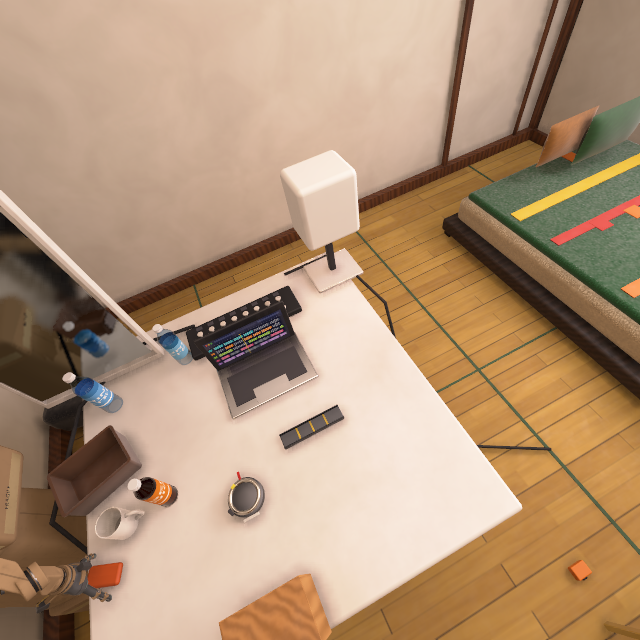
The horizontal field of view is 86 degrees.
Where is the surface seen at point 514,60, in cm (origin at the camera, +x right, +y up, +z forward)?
(147.4, 196.7, 259.6)

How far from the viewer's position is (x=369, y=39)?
6.765 feet

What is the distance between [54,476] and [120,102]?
176.6 cm

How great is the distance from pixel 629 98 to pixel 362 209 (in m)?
1.963

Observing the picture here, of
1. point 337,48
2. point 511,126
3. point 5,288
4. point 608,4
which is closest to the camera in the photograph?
point 5,288

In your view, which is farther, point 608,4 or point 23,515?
point 608,4

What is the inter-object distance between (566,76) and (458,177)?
1027 mm

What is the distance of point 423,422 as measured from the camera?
1109 mm

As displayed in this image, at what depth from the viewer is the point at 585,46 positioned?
8.153 ft

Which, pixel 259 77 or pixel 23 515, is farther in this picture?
pixel 259 77

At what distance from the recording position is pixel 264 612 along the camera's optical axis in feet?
2.508

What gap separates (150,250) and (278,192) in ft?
3.291

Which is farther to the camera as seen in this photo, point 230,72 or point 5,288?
point 230,72

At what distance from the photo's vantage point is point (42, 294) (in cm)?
100.5

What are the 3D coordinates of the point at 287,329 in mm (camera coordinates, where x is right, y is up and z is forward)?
(-124, -36, 1304)

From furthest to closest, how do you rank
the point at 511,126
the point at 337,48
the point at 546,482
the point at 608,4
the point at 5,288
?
the point at 511,126 > the point at 608,4 > the point at 337,48 > the point at 546,482 > the point at 5,288

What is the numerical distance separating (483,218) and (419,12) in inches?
51.09

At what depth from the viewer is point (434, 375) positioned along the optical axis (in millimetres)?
1977

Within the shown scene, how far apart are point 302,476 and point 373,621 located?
865mm

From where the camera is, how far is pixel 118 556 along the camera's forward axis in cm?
101.3

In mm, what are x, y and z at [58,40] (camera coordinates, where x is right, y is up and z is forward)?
(-1163, 1243, 1522)

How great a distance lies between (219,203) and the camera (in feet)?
7.837

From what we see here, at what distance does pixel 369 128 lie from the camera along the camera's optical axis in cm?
247.7
